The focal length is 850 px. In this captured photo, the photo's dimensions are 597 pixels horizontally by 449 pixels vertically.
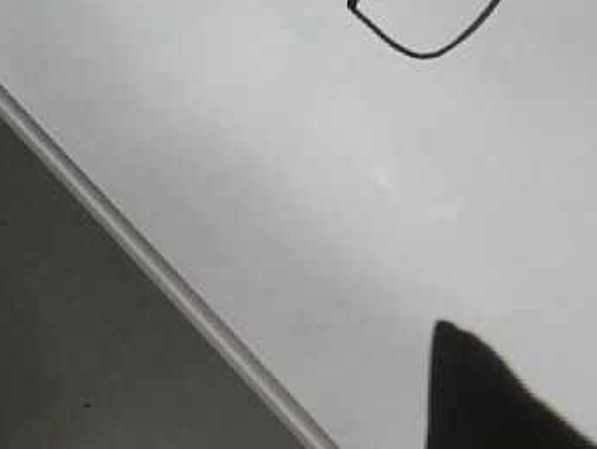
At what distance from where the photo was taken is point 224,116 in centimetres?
39.0

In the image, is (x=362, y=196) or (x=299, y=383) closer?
(x=362, y=196)

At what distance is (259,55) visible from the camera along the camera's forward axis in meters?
0.365

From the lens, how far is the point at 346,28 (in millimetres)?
336

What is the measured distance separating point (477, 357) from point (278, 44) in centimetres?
25.9

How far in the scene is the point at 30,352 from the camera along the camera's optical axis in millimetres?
998

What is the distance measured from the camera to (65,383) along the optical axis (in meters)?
0.993

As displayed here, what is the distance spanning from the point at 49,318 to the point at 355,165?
0.730m

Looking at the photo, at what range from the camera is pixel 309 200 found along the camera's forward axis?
0.383 meters

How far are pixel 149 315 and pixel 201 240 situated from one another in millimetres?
596

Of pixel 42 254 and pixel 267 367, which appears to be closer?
pixel 267 367

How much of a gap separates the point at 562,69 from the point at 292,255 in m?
0.154

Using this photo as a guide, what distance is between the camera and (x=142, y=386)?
0.996m

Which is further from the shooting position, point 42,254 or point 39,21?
point 42,254

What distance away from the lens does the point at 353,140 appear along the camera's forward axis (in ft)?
1.169

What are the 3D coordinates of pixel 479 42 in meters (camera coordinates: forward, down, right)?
(0.310, -0.065, 0.064)

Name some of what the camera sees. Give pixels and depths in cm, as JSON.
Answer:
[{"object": "whiteboard", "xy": [224, 21], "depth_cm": 36.9}]

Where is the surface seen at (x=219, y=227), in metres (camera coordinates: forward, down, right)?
(0.420, 0.002, -0.039)
